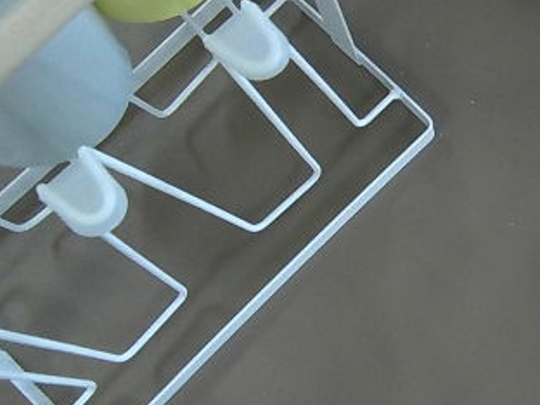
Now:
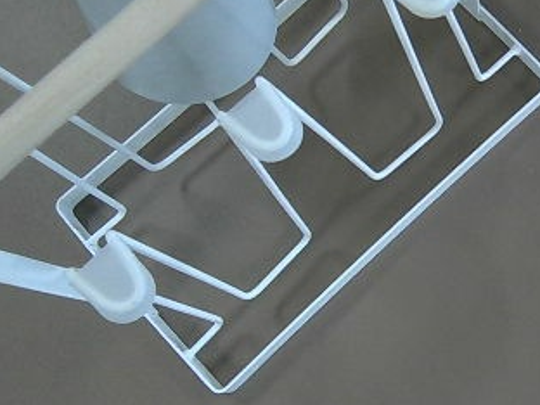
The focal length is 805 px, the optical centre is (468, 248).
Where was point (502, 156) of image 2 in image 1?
[386, 202]
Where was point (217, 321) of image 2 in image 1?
[89, 385]
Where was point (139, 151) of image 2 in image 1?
[2, 214]
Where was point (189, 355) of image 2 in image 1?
out of view
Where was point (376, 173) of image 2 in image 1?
[253, 226]
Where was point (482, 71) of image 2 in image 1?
[359, 117]
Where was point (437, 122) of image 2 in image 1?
[314, 171]
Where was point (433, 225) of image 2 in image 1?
[316, 276]
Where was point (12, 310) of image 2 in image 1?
out of view
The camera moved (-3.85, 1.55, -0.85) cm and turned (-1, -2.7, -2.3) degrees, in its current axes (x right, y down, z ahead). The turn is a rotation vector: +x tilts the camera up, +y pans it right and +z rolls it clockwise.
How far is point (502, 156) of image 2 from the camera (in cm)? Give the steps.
Match in image 1: (386, 202)
Lens distortion: small
Without the rotation = (386, 202) rotated by (1, 2.7, 2.3) degrees = (426, 186)
Shift in x = 426 − 502 = -76 px
Pixels from centre = 426 − 468 = -42 px
Depth = (focal length × move right − pixels from centre × move ahead) ÷ shift = (805 × (-3.85) − (-42) × (-0.85)) ÷ (-76) = (-3099.25 − 35.7) ÷ (-76) = -3134.95 ÷ (-76) = 41.2 cm
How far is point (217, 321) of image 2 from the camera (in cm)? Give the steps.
Match in image 1: (89, 385)
Lens distortion: small
Without the rotation = (89, 385) rotated by (1, 2.7, 2.3) degrees = (131, 354)
Shift in x = 131 − 217 = -86 px
Pixels from centre = 131 − 468 = -337 px
Depth = (focal length × move right − pixels from centre × move ahead) ÷ shift = (805 × (-3.85) − (-337) × (-0.85)) ÷ (-86) = (-3099.25 − 286.45) ÷ (-86) = -3385.7 ÷ (-86) = 39.4 cm
